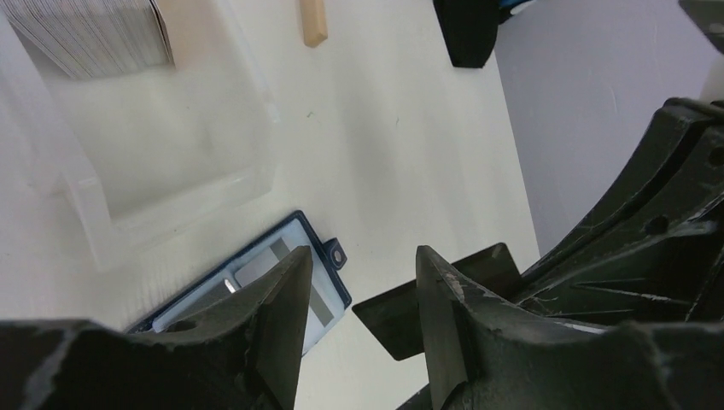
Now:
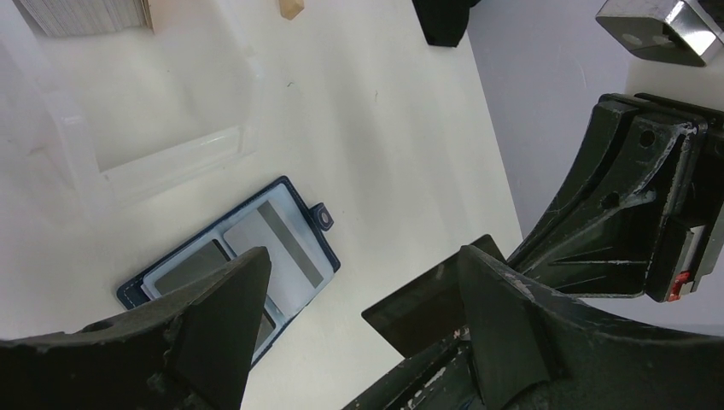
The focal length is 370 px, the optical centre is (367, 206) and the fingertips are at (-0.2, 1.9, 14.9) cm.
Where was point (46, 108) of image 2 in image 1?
[61, 172]
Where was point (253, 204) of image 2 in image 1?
[267, 242]
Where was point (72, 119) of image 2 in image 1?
[86, 181]
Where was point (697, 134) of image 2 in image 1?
out of view
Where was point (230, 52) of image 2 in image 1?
[249, 95]
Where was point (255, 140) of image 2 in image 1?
[270, 179]
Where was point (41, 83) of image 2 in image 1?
[57, 147]
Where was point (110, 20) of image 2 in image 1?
[133, 62]
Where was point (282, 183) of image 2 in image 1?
[296, 218]
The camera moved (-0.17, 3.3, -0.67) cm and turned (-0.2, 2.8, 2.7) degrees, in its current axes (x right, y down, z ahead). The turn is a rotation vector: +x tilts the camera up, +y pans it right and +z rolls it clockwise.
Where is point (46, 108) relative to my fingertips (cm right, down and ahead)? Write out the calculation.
In image 1: (61, 172)
Lens distortion: small
Corrected for the turn = (61, 172) rotated by (0.2, -2.8, -2.7) degrees = (28, 185)
Parallax in y = 185 - 108 = 77 px
Pixels from centre = 185 - 206 = -21 px
Depth = (focal length · move down - pixels from centre · move ahead) / parallax = (370 · 3.3 - (-21) · (-0.67)) / 77 = (1221 - 14.07) / 77 = 1206.93 / 77 = 15.7 cm
Right of the camera ≈ -13.8 cm
Down from the camera ≈ -4.2 cm
Offset = (right, down, depth) - fingertips = (-13.8, -4.2, 15.7) - (-0.2, 1.9, 14.9) = (-13.6, -6.1, 0.8) cm
Would closing now pinch that exact spot? no
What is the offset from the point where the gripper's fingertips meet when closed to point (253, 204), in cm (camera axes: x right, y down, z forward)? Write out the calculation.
In image 1: (267, 242)
Lens distortion: small
Corrected for the turn = (267, 242) rotated by (0.2, -2.8, -2.7) degrees = (249, 246)
Parallax in y = 246 - 204 = 42 px
Pixels from centre = 246 - 206 = 40 px
Depth = (focal length · move down - pixels from centre · move ahead) / parallax = (370 · 3.3 - 40 · (-0.67)) / 42 = (1221 - (-26.8)) / 42 = 1247.8 / 42 = 29.7 cm
Right of the camera = (x - centre x) · depth / focal length = (253 - 367) · 29.7 / 370 = -9.2 cm
Down from the camera = (y - centre y) · depth / focal length = (204 - 206) · 29.7 / 370 = -0.2 cm
Offset = (right, down, depth) - fingertips = (-9.2, -0.2, 29.7) - (-0.2, 1.9, 14.9) = (-9.0, -2.1, 14.8) cm
Would closing now pinch that exact spot? no
